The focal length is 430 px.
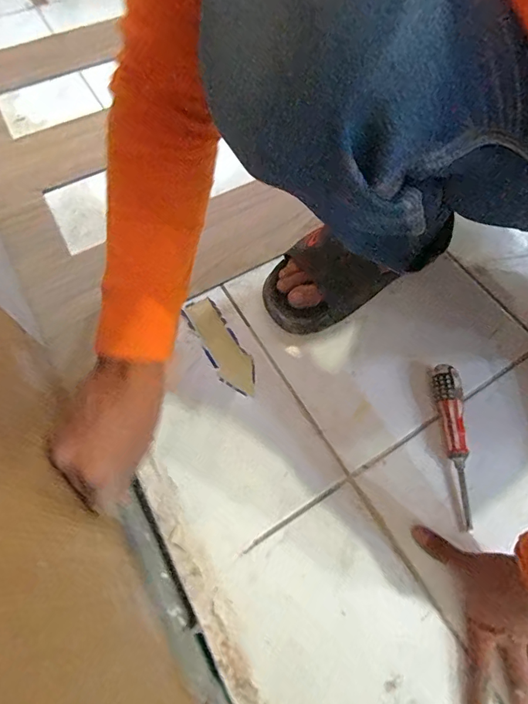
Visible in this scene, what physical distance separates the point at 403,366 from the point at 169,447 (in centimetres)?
29.6

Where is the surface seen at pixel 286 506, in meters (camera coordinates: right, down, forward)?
(0.024, 0.160, 0.459)

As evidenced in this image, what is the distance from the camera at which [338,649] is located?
16.09 inches

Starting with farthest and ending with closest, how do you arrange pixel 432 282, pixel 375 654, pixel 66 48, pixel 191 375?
1. pixel 66 48
2. pixel 432 282
3. pixel 191 375
4. pixel 375 654

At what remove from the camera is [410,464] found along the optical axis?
1.550 feet

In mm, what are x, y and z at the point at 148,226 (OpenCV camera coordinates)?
(-98, -108, 367)

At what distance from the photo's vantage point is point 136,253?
0.369 m

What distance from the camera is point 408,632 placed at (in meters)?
0.409

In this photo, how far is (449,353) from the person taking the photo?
53.7cm

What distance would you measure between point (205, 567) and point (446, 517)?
248 millimetres

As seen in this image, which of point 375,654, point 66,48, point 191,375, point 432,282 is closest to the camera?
point 375,654

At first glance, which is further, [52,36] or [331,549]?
[52,36]

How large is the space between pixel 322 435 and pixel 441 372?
0.509 ft

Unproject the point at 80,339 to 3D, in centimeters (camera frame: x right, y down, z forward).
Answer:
(-23.0, -1.7, 55.4)

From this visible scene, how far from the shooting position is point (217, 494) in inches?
18.47

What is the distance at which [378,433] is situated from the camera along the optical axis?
1.615 ft

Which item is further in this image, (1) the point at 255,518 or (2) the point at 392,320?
(2) the point at 392,320

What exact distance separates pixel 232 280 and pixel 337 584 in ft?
1.250

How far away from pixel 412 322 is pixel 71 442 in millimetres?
420

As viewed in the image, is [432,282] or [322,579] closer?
[322,579]

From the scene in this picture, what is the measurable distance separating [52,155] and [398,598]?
789mm

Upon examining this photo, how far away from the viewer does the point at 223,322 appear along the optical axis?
563 mm

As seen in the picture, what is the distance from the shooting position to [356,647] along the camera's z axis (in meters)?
0.408
